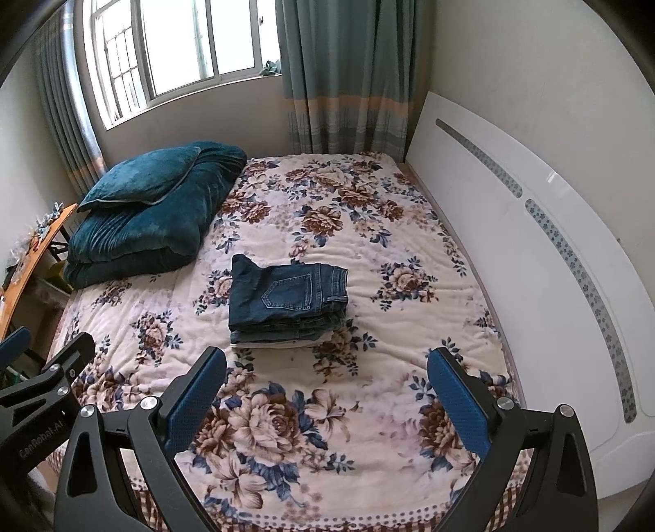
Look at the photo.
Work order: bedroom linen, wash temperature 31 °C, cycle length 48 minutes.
### Give me the depth of point (468, 314). Answer in centimeters. A rough figure will do. Leave out the unit.
65

### In three-dimensional space, how far apart are point (144, 191) and the white headboard at (532, 246)? Answer in centimeters. A rough figure will do. Leave out the unit.
127

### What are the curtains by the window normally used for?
Blocking light and giving privacy

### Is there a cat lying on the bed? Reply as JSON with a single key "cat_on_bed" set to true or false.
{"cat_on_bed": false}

### How far away from the viewer does the white headboard at (532, 246) sit? Answer in centimeters. A rough figure will do. Leave out the unit.
52

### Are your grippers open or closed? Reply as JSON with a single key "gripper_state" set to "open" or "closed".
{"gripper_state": "open"}

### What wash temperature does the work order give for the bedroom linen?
31 °C

